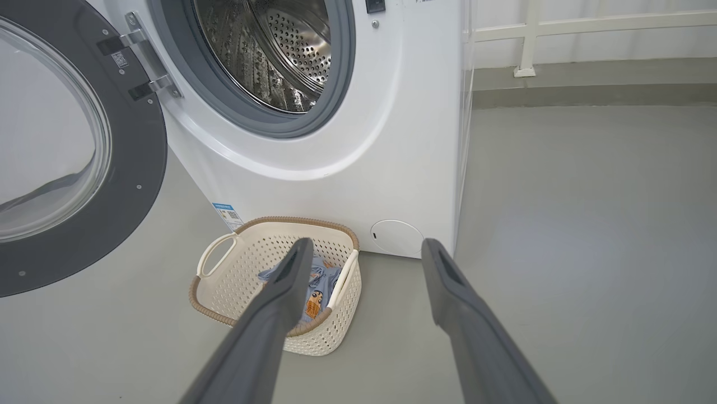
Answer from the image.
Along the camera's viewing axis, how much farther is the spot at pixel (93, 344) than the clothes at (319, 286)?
11.0 centimetres

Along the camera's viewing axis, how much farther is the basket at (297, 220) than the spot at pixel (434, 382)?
14.9 centimetres

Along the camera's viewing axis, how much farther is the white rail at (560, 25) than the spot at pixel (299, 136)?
37.2 centimetres

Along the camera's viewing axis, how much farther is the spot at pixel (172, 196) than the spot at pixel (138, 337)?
42.5 centimetres

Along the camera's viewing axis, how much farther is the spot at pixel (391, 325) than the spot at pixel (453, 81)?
17.0 centimetres

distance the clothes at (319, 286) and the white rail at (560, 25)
104.7 centimetres

